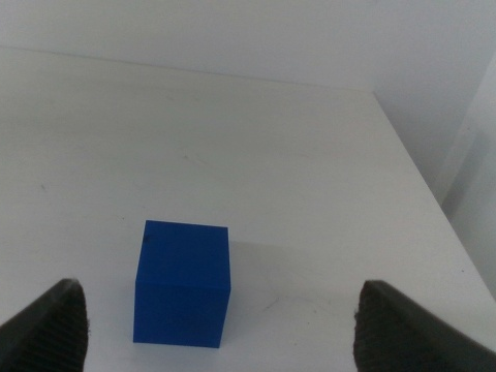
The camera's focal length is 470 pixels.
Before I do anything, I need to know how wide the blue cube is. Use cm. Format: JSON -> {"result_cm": 4.8}
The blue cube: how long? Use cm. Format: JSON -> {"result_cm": 6.8}
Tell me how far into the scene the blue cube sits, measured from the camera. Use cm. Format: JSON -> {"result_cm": 23.9}
